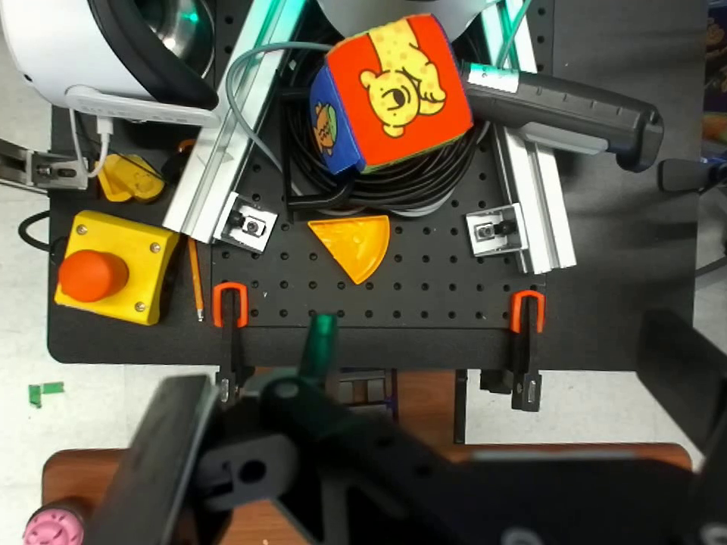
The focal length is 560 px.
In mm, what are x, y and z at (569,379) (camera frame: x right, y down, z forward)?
(469, 244, 1236)

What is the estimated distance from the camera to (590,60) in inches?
19.92

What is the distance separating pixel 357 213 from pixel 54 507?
0.346m

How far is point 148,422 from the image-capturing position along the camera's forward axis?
10.5 cm

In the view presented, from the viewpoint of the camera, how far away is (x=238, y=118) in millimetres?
447

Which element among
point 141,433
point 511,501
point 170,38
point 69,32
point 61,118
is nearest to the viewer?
point 511,501

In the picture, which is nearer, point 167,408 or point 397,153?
point 167,408

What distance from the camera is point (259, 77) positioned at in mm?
456

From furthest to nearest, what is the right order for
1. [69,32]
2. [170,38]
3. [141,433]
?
[170,38], [69,32], [141,433]

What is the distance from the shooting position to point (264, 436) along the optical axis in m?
0.111

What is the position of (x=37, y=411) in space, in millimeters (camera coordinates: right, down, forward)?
(-686, 294, 1213)

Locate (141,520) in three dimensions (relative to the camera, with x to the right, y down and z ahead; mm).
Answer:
(-32, 36, 82)

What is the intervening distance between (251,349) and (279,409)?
408 mm

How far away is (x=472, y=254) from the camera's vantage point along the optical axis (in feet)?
1.648

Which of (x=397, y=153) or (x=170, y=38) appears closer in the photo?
(x=397, y=153)

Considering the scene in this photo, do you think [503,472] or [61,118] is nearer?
[503,472]

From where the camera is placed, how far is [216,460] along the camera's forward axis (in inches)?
4.28

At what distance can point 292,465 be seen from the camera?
0.115 meters

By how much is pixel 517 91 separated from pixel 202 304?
0.320 metres

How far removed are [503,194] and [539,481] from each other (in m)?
0.435

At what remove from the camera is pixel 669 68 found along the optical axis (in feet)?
1.675

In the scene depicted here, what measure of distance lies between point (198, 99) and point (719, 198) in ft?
3.924

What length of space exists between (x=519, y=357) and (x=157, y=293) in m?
0.313
